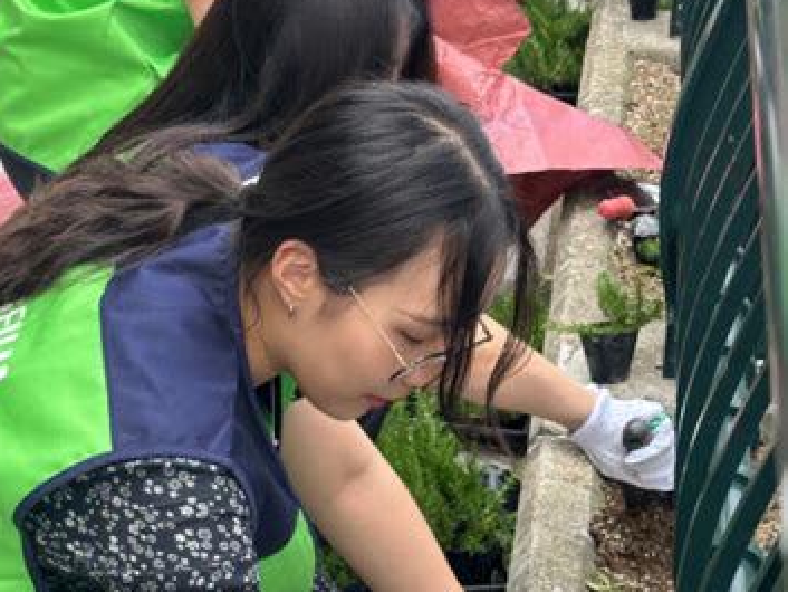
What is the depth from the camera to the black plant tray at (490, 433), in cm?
364.1
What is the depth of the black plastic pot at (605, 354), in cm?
352.9
